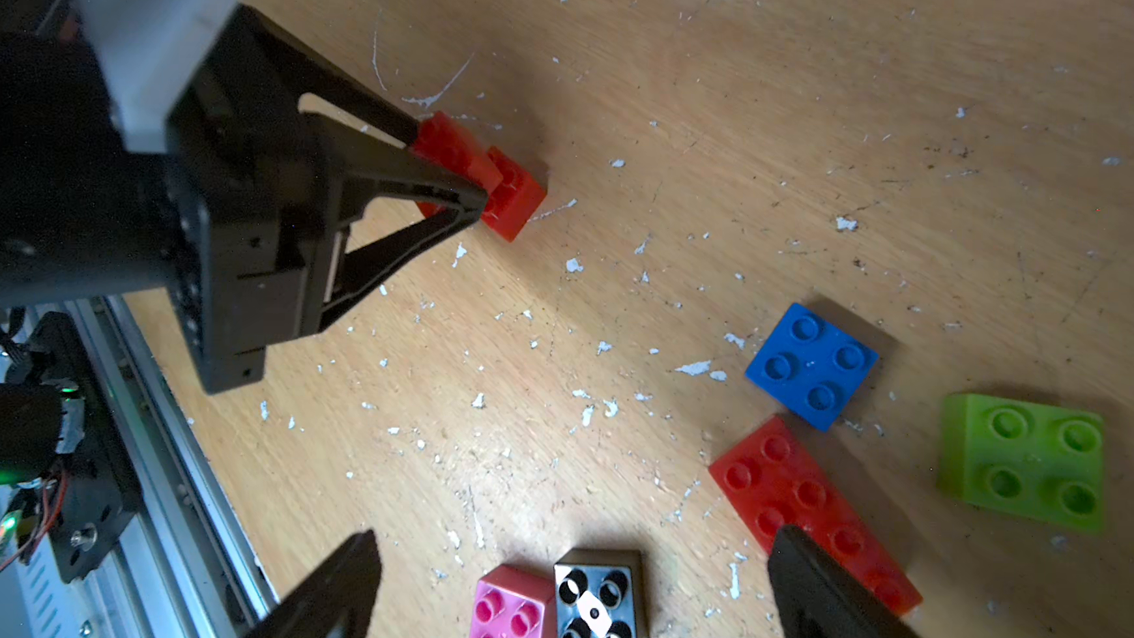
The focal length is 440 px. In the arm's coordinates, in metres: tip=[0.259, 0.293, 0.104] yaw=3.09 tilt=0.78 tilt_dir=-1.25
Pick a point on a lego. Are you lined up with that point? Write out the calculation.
Lego: at (513, 615)
Where the gripper would land if it went straight down: (641, 491)
Offset right in the picture ~ -0.047 m
Offset up in the picture ~ -0.042 m
Picture right, in the arm's axes = (cos(yaw), sin(yaw)) = (cos(3.09), sin(3.09)) = (-0.999, 0.052)
Picture up, in the arm's axes = (-sin(yaw), cos(yaw)) = (-0.052, -0.999)
Move = offset right * picture right + offset up * picture up = -0.047 * (-0.999, 0.052) + (-0.042) * (-0.052, -0.999) = (0.049, 0.040) m
Target = tip + move = (0.259, 0.293) + (0.049, 0.040) = (0.308, 0.333) m
Distance to move = sqrt(0.049**2 + 0.040**2) = 0.063 m
Lined up (within 0.02 m)? 0.063 >= 0.02, so no
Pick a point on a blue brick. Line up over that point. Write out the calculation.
Blue brick: at (813, 363)
Where the gripper would land if it went straight down: (641, 491)
Offset right in the picture ~ 0.066 m
Offset up in the picture ~ 0.045 m
Picture right, in the arm's axes = (cos(yaw), sin(yaw)) = (cos(3.09), sin(3.09)) = (-0.999, 0.052)
Picture up, in the arm's axes = (-sin(yaw), cos(yaw)) = (-0.052, -0.999)
Move = offset right * picture right + offset up * picture up = 0.066 * (-0.999, 0.052) + 0.045 * (-0.052, -0.999) = (-0.068, -0.042) m
Target = tip + move = (0.259, 0.293) + (-0.068, -0.042) = (0.191, 0.251) m
Distance to move = sqrt((-0.068)**2 + (-0.042)**2) = 0.080 m
Lined up before the move (within 0.02 m)? 0.080 >= 0.02, so no
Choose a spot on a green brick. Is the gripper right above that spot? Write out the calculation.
Green brick: at (1022, 452)
Where the gripper would land if it went straight down: (641, 491)
Offset right in the picture ~ 0.119 m
Offset up in the picture ~ 0.019 m
Picture right, in the arm's axes = (cos(yaw), sin(yaw)) = (cos(3.09), sin(3.09)) = (-0.999, 0.052)
Picture up, in the arm's axes = (-sin(yaw), cos(yaw)) = (-0.052, -0.999)
Move = offset right * picture right + offset up * picture up = 0.119 * (-0.999, 0.052) + 0.019 * (-0.052, -0.999) = (-0.120, -0.013) m
Target = tip + move = (0.259, 0.293) + (-0.120, -0.013) = (0.139, 0.280) m
Distance to move = sqrt((-0.120)**2 + (-0.013)**2) = 0.121 m
Lined up (within 0.02 m)? 0.121 >= 0.02, so no
